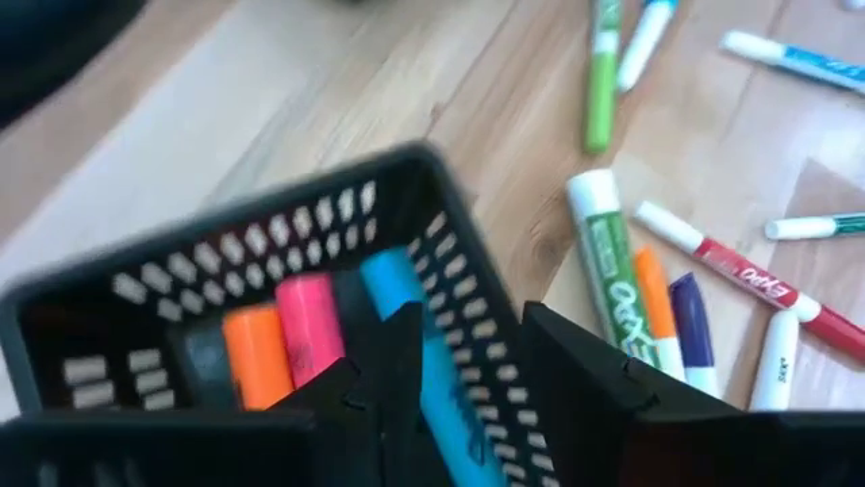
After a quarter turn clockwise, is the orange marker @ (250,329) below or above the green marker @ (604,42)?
Above.
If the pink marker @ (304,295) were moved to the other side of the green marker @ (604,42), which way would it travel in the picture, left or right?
Right.
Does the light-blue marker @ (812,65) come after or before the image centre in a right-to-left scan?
Before.
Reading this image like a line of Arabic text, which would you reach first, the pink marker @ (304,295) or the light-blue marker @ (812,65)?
The light-blue marker.
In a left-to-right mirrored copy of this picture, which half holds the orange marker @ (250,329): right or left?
Right.
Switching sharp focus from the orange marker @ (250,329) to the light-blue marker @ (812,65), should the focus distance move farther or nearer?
Farther.
